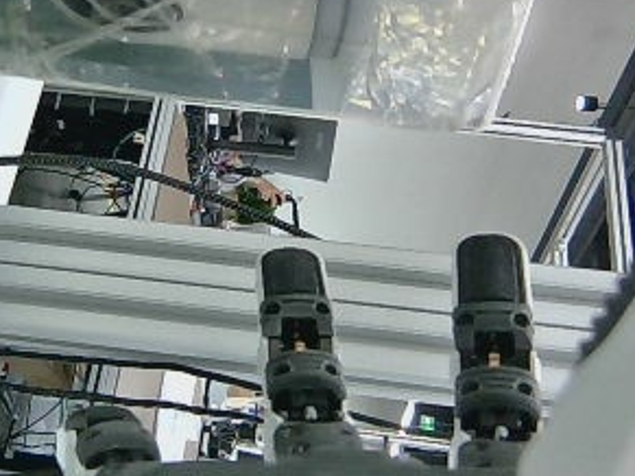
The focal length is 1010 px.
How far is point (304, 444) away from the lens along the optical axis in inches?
8.59

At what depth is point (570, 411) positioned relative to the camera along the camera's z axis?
8.3 centimetres

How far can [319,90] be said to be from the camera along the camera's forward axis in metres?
0.210

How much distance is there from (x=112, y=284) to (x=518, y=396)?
0.847 ft

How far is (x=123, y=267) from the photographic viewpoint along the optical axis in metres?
0.447

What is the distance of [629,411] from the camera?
78 mm

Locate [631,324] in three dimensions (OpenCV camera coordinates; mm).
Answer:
(24, 7, 82)

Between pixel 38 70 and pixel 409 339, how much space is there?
259 mm

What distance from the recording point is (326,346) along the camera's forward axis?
0.236m

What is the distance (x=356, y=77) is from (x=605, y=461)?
0.136 m

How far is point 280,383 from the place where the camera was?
0.226m

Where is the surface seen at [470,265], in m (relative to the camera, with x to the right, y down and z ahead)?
(0.035, 0.006, 0.243)

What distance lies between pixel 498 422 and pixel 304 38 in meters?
0.090

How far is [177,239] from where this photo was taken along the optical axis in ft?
1.497

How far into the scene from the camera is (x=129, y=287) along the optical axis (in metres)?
0.442

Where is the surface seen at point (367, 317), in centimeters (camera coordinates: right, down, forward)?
(2.1, 3.4, 44.4)

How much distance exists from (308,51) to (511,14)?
40mm
